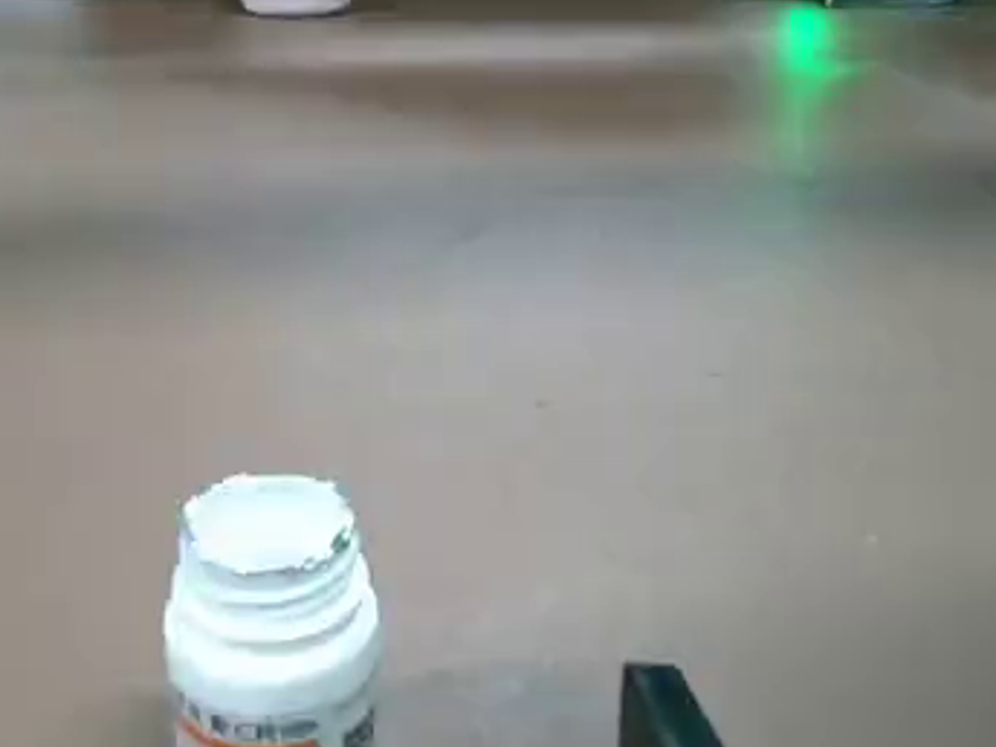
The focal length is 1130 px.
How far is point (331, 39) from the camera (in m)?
0.89
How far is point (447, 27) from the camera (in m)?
0.93
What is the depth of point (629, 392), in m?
0.33
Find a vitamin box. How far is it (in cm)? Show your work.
Location: (270, 676)
Edge pixels: (166, 671), (374, 671)
Apparent size = 374 - 166 = 208 px
True size ≈ 3.1 cm
Distance from the camera = focal length * true size / apparent size = 1130 * 3.1 / 208 = 16.8 cm
